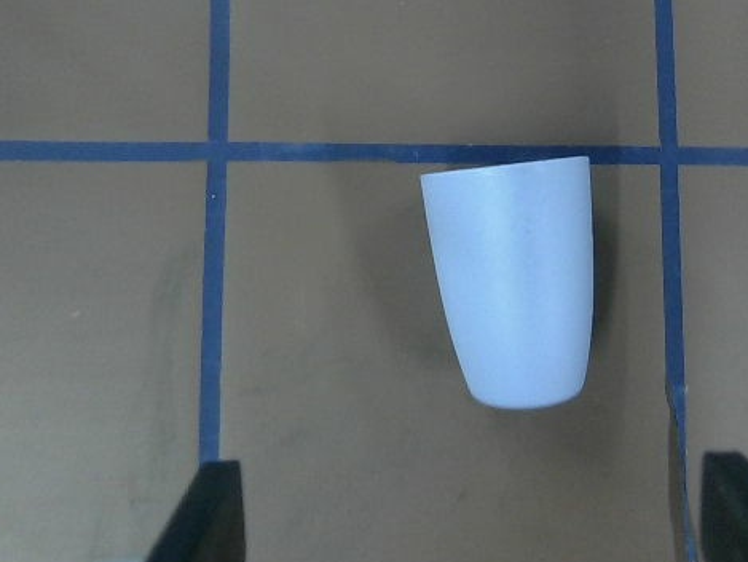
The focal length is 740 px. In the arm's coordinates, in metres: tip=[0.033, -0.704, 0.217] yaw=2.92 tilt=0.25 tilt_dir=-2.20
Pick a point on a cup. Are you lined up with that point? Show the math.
Cup: at (509, 225)
Going straight down, the gripper lands at: (397, 374)
Gap right in the picture: about 0.044 m
Gap up in the picture: about 0.067 m
Picture right, in the arm's axes = (cos(yaw), sin(yaw)) = (cos(2.92), sin(2.92)) = (-0.976, 0.220)
Picture up, in the arm's axes = (-sin(yaw), cos(yaw)) = (-0.220, -0.976)
Move = gap right * picture right + gap up * picture up = 0.044 * (-0.976, 0.220) + 0.067 * (-0.220, -0.976) = (-0.058, -0.056) m
Target = tip + move = (0.033, -0.704) + (-0.058, -0.056) = (-0.025, -0.760) m
Distance to move = sqrt((-0.058)^2 + (-0.056)^2) = 0.081 m
Lined up (within 0.02 m)? 0.081 >= 0.02, so no
